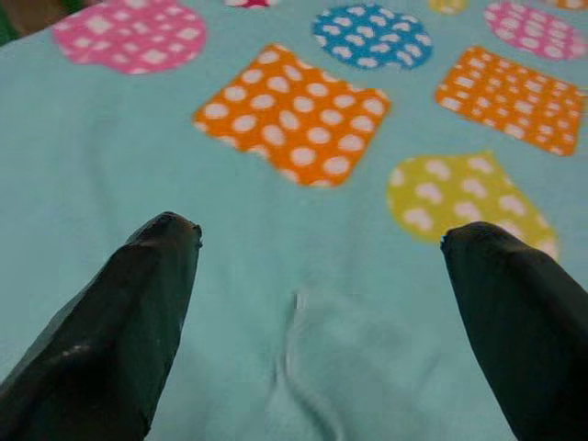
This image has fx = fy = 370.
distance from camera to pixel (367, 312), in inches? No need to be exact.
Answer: I'd say 9 in.
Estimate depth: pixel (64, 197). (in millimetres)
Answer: Roughly 238 mm.
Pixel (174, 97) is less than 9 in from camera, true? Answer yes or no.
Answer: no
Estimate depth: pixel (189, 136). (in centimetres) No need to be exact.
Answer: The depth is 29 cm.
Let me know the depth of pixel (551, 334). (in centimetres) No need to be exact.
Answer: It's about 6 cm away.
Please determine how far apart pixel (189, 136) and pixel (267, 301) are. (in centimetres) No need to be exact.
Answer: About 14 cm.
